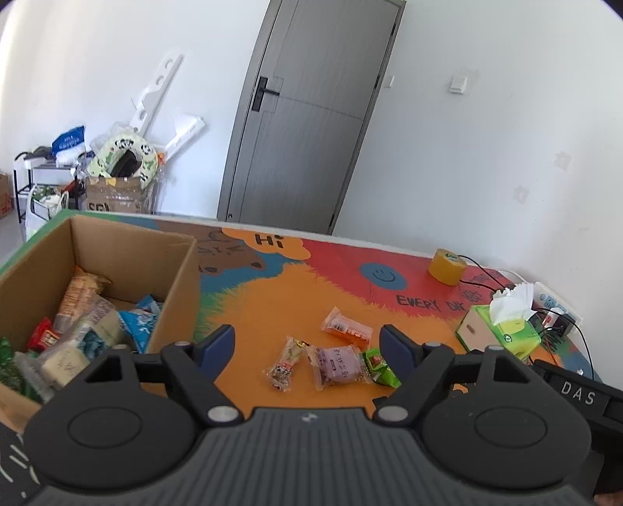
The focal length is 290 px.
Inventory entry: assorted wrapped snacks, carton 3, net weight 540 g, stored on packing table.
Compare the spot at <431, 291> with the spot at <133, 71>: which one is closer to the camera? the spot at <431, 291>
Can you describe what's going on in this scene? A black gripper with two blue-tipped fingers is held over a table with a colourful cartoon-printed cover, where a few small packaged snacks lie. An open cardboard box holding more packets sits on the left, and a roll of yellow tape, a pack of tissues and some cables are on the right. Behind the table are white walls, a closed grey door and a cluttered pile of items in the corner.
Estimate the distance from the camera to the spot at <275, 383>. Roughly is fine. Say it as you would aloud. twenty-six centimetres
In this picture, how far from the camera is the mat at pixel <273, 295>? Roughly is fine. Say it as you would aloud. thirty-nine centimetres
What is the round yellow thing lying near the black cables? It's a roll of yellow tape.
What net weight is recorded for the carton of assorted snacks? The recorded net weight is 540 g.
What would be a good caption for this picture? A robotic gripper hovers over wrapped snacks on a brightly printed tabletop.
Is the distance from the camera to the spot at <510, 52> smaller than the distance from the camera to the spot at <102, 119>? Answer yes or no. yes
